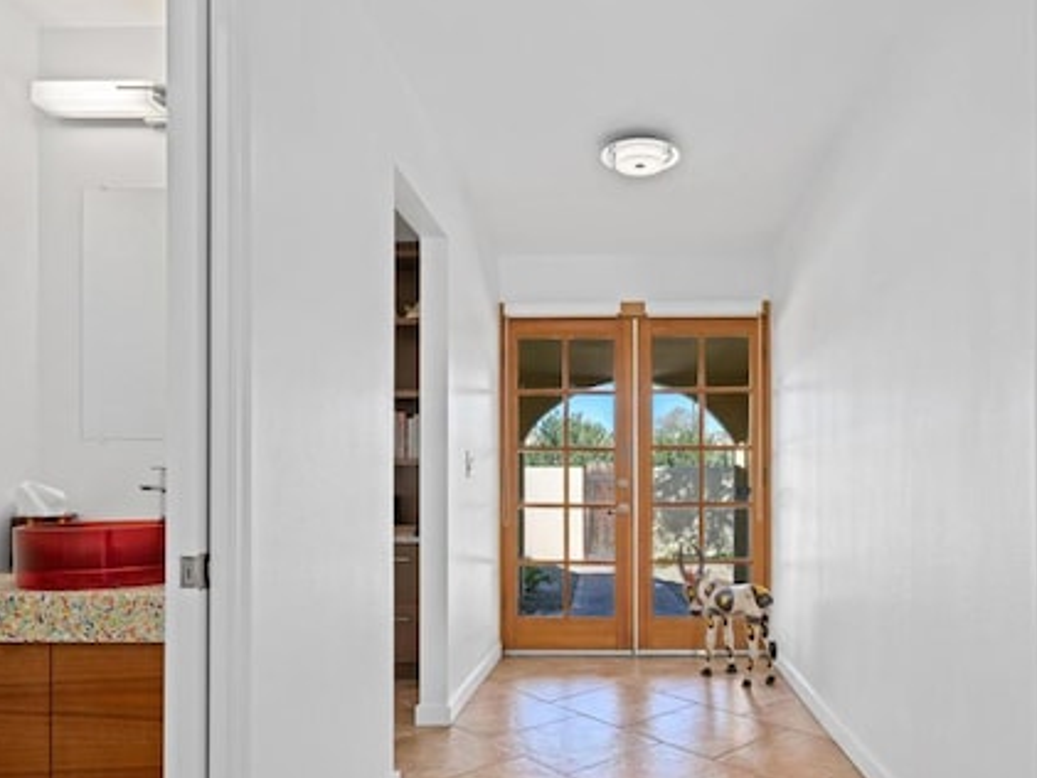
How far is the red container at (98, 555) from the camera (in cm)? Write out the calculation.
Endpoints: (12, 555), (165, 555)
Physical size ~ 35.8 cm
Size in pixels = 165 - 12 = 153 px
Focal length ~ 850 px
Distance from the camera = focal length * physical size / size in pixels = 850 * 35.8 / 153 = 198.9 cm
